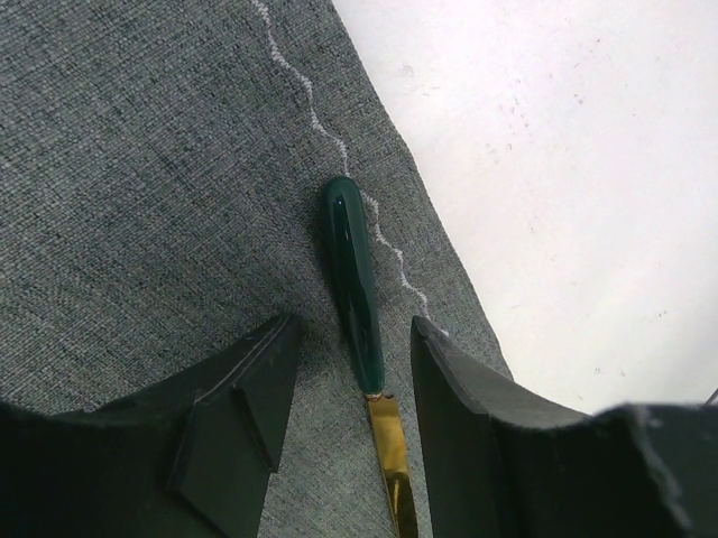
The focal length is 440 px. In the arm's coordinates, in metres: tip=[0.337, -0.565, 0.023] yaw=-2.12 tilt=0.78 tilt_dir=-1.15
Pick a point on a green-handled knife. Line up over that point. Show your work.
Green-handled knife: pixel (350, 258)
Spot straight below the gripper: (350, 320)
Offset right in the picture ≈ -0.001 m
Offset up in the picture ≈ 0.023 m
Picture right, in the arm's axes = (cos(yaw), sin(yaw)) = (cos(-2.12), sin(-2.12)) = (-0.522, -0.853)
Picture up, in the arm's axes = (-sin(yaw), cos(yaw)) = (0.853, -0.522)
Move = offset right · picture right + offset up · picture up = -0.001 · (-0.522, -0.853) + 0.023 · (0.853, -0.522) = (0.020, -0.011) m
Target = tip + move = (0.337, -0.565) + (0.020, -0.011) = (0.357, -0.576) m
Length of the move = √(0.020² + (-0.011)²) = 0.023 m
Lined up to begin with (within 0.02 m)? 0.023 ≥ 0.02, so no
